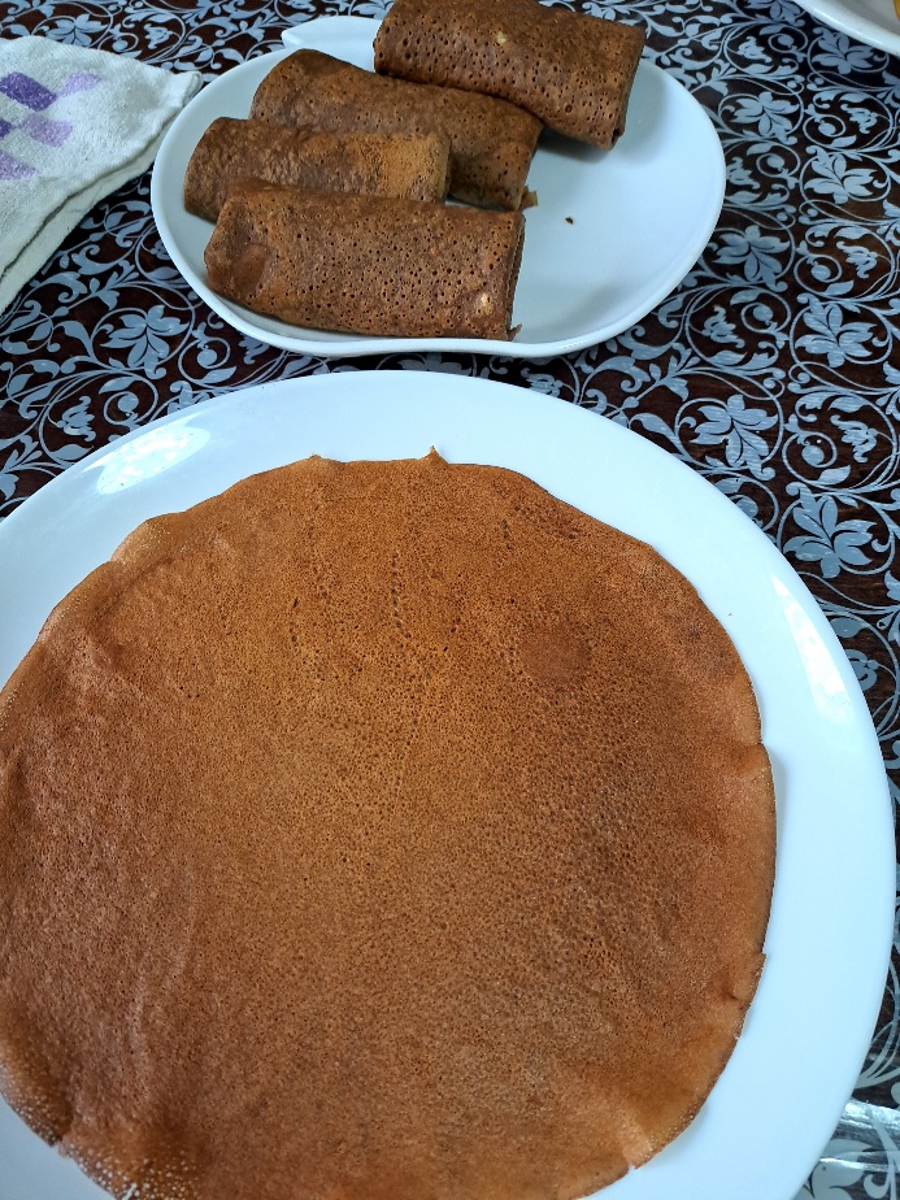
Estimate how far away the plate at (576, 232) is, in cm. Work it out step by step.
Edges: (149, 189), (724, 186)
True size: about 24.2 cm
Size in the image = sqrt((724 - 149)^2 + (189 - 186)^2) = 575 px
Focal length: about 830 px
Distance = focal length * true size / size in the image = 830 * 24.2 / 575 = 34.9 cm
